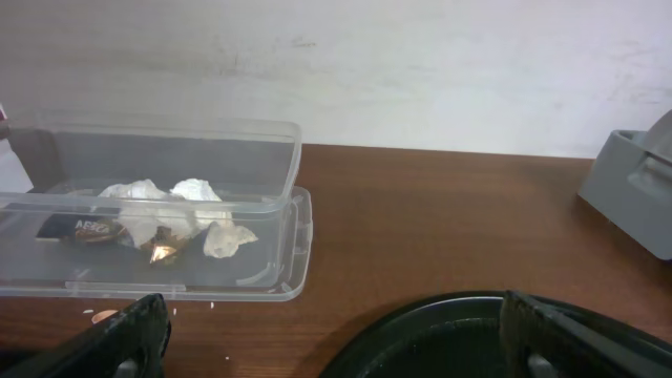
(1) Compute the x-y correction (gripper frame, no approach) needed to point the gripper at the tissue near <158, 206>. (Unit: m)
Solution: left by 0.134 meters, down by 0.051 meters
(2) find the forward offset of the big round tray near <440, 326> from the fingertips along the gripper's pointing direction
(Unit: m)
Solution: 0.143 meters
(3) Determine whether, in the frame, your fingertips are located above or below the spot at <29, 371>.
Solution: above
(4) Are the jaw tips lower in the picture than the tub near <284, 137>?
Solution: yes
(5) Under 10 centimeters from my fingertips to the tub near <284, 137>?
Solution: no
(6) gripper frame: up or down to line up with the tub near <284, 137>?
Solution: down
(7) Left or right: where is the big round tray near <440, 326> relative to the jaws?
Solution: right
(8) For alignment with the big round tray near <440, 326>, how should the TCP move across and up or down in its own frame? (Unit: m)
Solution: right by 0.091 meters, down by 0.165 meters
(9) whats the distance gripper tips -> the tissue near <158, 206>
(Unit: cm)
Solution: 20.9 centimeters
